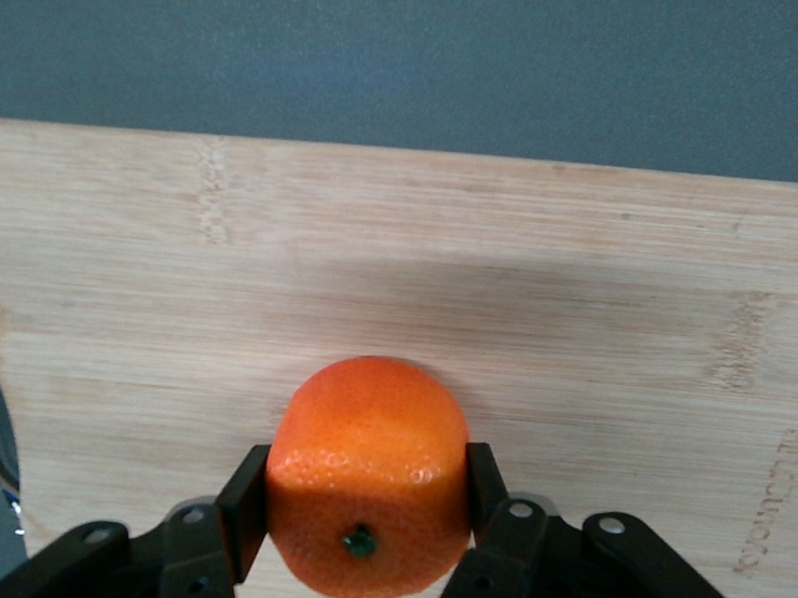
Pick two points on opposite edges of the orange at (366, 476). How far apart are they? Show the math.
Physical size ≈ 5.8 cm
Edges: (266, 478), (465, 475)
Size in the image = √((465 - 266)² + (478 - 475)²) = 199 px
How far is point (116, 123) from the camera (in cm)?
16.5
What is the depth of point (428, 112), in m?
0.161
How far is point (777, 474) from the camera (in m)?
0.180
